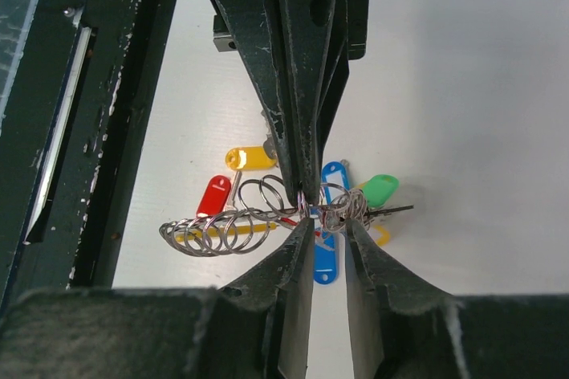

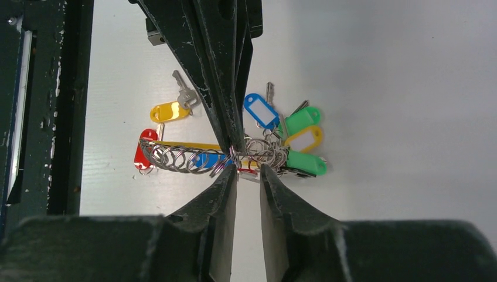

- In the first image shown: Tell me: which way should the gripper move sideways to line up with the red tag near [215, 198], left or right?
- left
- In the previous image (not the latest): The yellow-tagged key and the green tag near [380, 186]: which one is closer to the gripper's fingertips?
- the green tag
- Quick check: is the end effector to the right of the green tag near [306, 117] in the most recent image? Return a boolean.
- false
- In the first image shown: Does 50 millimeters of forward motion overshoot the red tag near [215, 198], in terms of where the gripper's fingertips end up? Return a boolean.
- false
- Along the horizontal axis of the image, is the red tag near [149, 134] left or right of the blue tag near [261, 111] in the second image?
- left
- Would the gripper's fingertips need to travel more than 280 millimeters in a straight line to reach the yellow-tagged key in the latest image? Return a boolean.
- false
